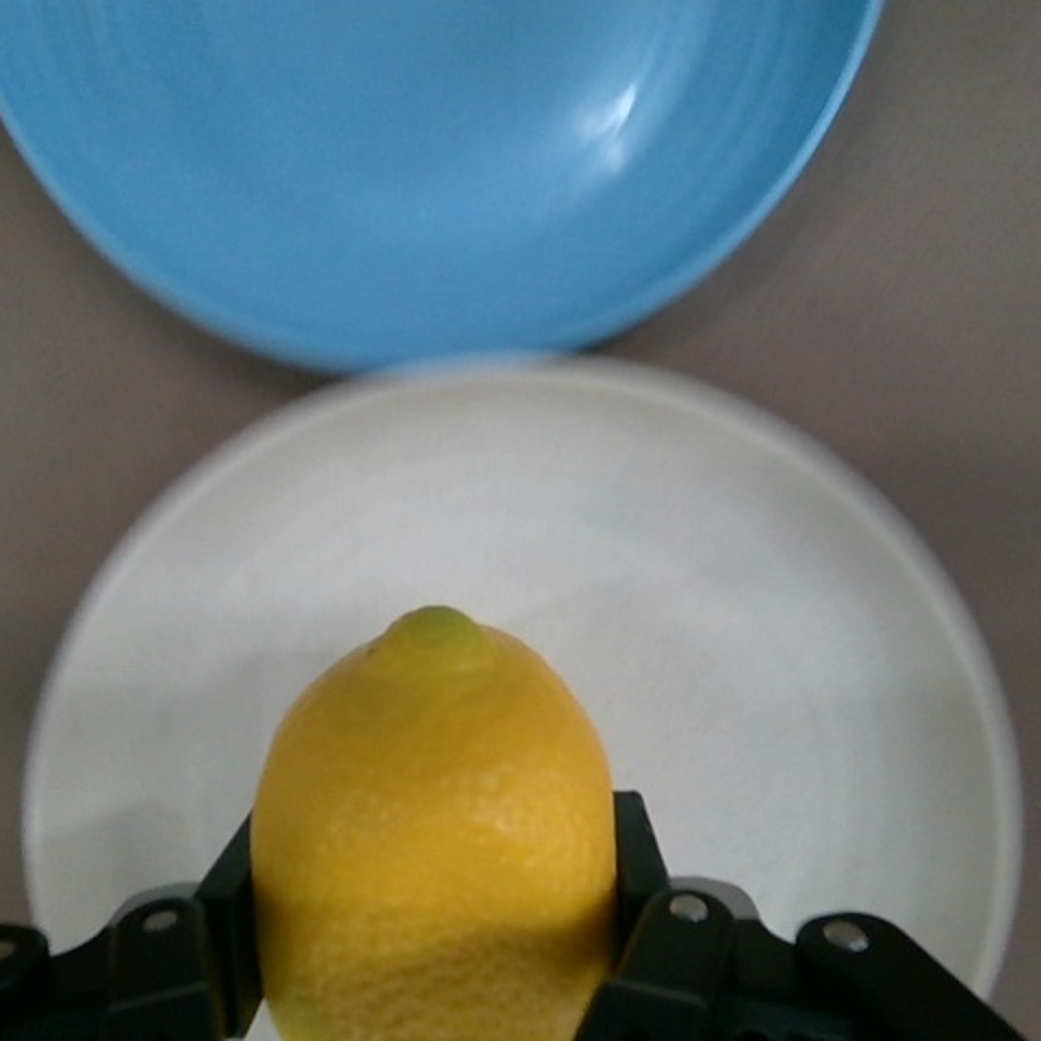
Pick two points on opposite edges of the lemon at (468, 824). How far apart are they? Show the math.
Actual size ≈ 5.6 cm
Edge pixels: (252, 824), (614, 824)
Size in the image = 614 − 252 = 362 px
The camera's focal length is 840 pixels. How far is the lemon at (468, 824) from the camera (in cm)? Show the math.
Distance from the camera = focal length × actual size / size in the image = 840 × 5.6 / 362 = 13.0 cm
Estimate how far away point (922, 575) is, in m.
0.200
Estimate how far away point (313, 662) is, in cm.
21.0
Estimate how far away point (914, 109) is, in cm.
20.3
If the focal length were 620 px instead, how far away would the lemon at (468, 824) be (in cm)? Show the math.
Distance from the camera = focal length × actual size / size in the image = 620 × 5.6 / 362 = 9.6 cm
